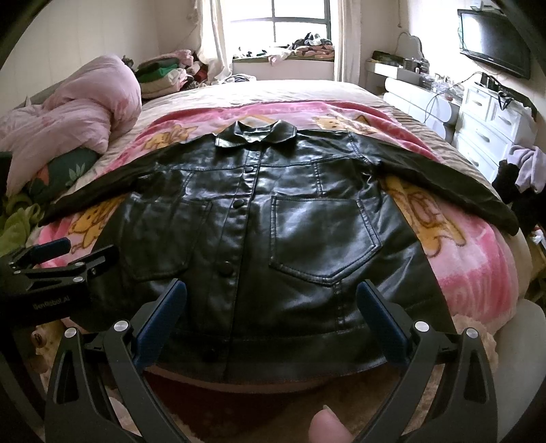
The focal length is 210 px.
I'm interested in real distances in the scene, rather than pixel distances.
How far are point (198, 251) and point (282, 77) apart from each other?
2.90 metres

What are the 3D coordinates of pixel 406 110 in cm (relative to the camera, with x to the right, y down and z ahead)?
(125.8, -105.9, 143.8)

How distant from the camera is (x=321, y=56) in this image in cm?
207.2

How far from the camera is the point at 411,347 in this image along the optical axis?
0.180 ft

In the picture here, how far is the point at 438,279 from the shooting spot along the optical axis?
0.608ft

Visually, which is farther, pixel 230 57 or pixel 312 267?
pixel 230 57

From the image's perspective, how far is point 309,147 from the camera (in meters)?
0.42

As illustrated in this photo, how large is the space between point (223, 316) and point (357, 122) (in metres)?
0.67

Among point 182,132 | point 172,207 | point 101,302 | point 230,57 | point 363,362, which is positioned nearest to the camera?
point 363,362

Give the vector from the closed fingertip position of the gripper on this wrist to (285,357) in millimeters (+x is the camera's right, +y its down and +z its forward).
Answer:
(10, 76, 21)

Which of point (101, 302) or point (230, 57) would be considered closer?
point (101, 302)

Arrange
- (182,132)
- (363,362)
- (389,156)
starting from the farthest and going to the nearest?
(182,132), (389,156), (363,362)

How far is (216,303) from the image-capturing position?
0.631 ft

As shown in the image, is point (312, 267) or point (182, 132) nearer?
point (312, 267)

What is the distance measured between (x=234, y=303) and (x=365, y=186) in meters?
0.26

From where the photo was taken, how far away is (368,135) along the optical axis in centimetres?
49.0

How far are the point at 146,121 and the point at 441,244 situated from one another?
1.30 m

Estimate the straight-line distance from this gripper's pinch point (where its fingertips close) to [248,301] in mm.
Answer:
76

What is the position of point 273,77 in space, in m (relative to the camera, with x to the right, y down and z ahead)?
(0.025, -1.969, 2.332)

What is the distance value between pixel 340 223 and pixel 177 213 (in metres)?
0.23

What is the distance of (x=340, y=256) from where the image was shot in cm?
21.4

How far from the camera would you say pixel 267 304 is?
186 millimetres

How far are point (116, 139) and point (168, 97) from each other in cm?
94.2

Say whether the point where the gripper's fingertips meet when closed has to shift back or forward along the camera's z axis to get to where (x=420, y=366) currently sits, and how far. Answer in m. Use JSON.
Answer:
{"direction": "back", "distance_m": 0.087}

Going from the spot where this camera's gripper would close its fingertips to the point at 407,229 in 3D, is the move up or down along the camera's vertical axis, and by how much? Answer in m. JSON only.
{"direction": "up", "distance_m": 0.030}

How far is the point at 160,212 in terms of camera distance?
0.29 m

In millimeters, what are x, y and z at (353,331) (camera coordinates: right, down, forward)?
(71, 93, 155)
